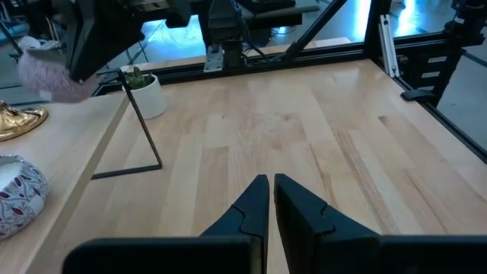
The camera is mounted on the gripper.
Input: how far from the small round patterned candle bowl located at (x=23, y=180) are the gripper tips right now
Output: Distance is 17.6 centimeters.
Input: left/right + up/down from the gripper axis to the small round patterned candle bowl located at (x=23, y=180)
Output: Move 16.5 centimeters to the left and 2.9 centimeters down.
